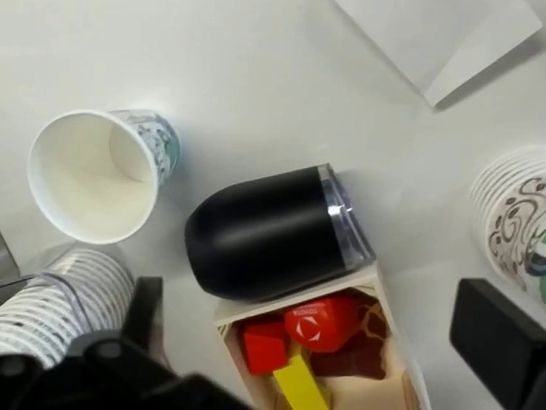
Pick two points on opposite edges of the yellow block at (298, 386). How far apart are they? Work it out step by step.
Real span: about 3.1 cm
Opposite edges: (284, 395), (315, 377)
Apparent span = sqrt((315 - 284)^2 + (395 - 377)^2) = 36 px
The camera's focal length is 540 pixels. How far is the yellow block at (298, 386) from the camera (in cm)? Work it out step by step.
Depth = focal length * real span / apparent span = 540 * 3.1 / 36 = 46.5 cm
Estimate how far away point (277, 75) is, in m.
0.410
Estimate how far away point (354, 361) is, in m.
0.463
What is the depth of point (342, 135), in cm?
41.6
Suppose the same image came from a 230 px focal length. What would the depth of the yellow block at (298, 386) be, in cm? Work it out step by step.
Depth = focal length * real span / apparent span = 230 * 3.1 / 36 = 19.8 cm
